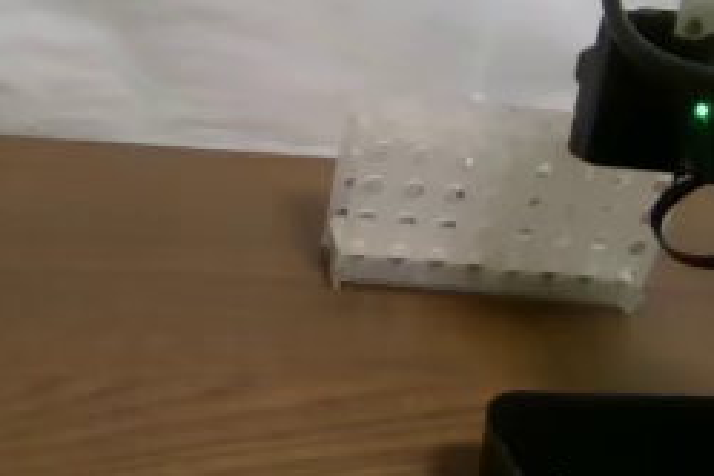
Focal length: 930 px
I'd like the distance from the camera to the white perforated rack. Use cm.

48.5 cm.

